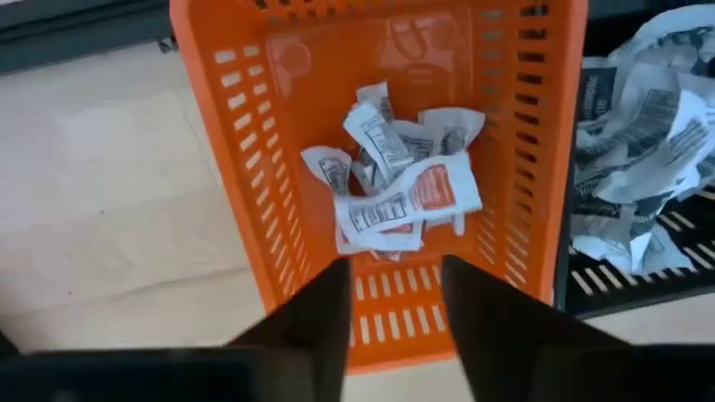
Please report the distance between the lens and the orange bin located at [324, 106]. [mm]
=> 157mm
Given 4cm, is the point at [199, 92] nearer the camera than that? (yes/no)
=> no
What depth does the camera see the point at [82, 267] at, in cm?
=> 18.7cm
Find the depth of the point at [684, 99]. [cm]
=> 11.3cm
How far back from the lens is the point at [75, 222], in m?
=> 0.175m
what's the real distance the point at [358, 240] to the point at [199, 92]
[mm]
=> 91mm
